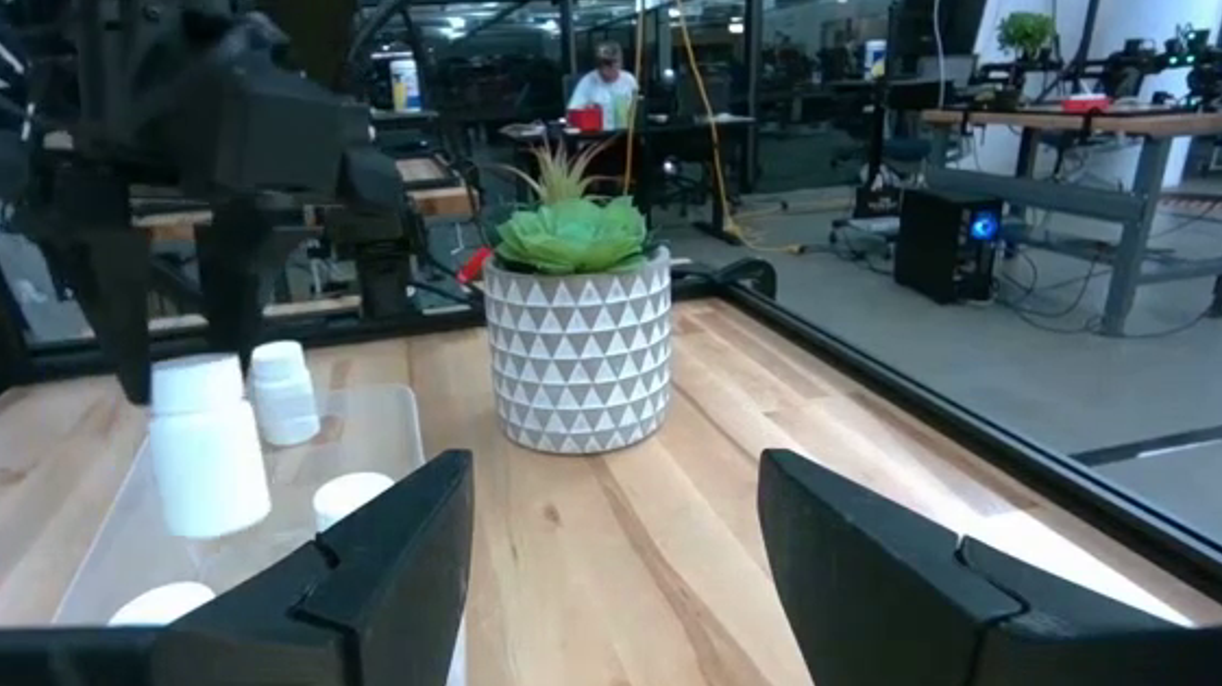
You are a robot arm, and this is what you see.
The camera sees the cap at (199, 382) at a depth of 0.277 metres.
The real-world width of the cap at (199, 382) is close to 0.021 metres.
